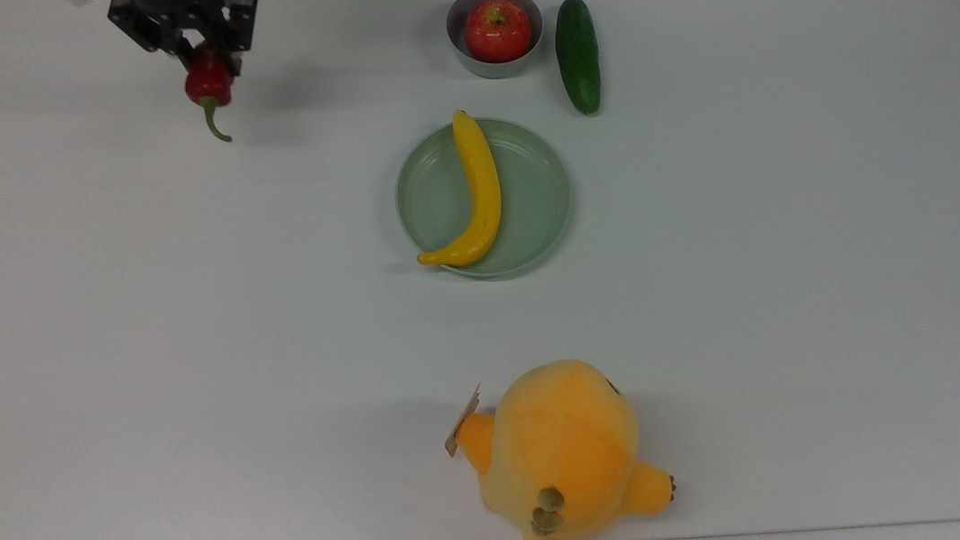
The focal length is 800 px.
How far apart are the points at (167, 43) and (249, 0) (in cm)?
10.0
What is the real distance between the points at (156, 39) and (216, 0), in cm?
9.6
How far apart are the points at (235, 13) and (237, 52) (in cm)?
6.5
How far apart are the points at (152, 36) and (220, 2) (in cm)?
9.9
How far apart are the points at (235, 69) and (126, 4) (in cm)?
11.8
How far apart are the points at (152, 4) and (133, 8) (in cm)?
5.9
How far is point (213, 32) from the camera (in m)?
0.756
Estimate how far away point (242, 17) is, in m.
0.744
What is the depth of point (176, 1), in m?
0.691
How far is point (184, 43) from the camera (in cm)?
79.8
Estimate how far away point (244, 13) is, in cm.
74.0
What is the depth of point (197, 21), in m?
0.737
